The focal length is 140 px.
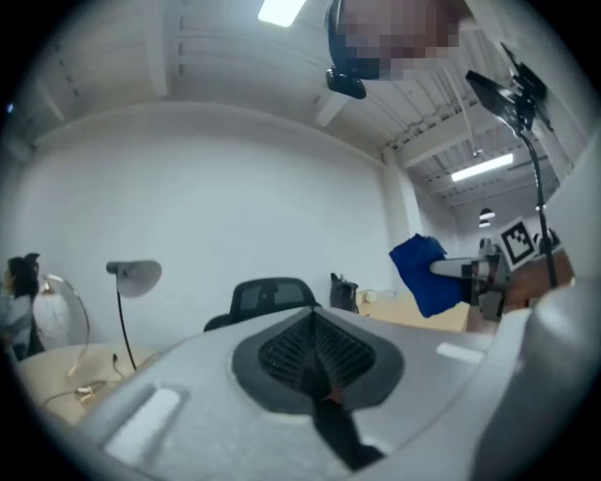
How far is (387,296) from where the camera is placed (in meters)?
1.223

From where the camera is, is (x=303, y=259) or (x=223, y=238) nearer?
(x=223, y=238)

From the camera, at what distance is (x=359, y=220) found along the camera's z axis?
1435mm

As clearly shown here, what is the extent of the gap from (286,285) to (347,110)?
1863mm

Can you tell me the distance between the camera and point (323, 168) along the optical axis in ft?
4.320

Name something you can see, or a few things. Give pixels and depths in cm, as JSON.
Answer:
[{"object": "chair", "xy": [272, 295], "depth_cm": 49.9}]

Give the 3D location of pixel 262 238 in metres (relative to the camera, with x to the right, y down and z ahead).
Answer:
(-0.279, -0.009, 0.978)

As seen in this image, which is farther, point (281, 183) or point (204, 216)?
point (281, 183)

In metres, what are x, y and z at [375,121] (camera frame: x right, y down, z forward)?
(0.899, -1.453, 1.332)

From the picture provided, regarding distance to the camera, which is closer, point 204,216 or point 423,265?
point 423,265

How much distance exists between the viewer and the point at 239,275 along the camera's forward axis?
0.879 metres

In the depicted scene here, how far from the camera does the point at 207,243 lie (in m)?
0.812

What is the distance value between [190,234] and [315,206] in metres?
0.980

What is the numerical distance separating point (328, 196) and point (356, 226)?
0.429 m

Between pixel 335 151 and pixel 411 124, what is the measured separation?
45.98 inches

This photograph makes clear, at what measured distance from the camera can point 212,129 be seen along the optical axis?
2.873 feet

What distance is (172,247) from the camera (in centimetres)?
70.8

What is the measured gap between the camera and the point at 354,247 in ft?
4.430
